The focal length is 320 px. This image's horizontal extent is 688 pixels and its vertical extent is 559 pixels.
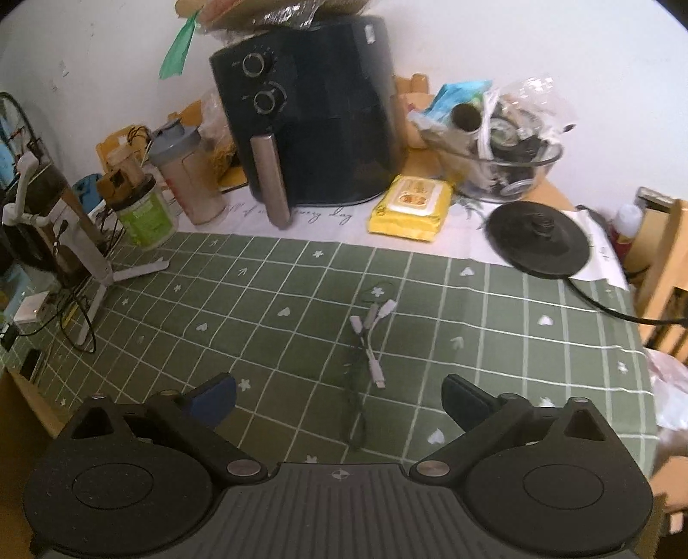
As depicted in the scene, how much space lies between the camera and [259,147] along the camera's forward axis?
1.196ft

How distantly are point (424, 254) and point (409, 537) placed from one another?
37.4cm

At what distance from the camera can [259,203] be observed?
545 millimetres

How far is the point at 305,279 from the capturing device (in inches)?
15.63

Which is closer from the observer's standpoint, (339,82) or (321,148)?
(339,82)

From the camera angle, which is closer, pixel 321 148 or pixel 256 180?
pixel 321 148

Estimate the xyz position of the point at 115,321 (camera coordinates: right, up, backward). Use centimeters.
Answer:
(-35.2, -3.4, -42.1)

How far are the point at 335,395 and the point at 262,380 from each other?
0.254 feet

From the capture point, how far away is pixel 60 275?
19.72 inches

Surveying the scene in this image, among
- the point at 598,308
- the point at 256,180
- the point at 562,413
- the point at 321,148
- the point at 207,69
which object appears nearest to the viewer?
the point at 562,413

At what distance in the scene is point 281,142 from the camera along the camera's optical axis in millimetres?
400

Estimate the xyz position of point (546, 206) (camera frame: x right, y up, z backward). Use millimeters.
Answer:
(303, 137, -389)

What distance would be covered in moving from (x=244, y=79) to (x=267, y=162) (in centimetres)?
12.6

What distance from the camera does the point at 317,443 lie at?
0.263m

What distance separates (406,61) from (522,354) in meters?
0.609

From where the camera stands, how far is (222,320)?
0.378 meters

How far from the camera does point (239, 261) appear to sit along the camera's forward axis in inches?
17.67

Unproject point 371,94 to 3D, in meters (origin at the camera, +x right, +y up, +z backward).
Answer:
(0.044, 0.275, -0.371)

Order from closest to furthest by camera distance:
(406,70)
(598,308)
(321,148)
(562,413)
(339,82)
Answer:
(562,413) → (598,308) → (339,82) → (321,148) → (406,70)

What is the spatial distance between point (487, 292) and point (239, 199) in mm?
462

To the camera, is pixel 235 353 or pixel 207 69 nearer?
pixel 235 353

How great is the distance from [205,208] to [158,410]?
0.499 m

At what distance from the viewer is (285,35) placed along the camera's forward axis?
28.1cm
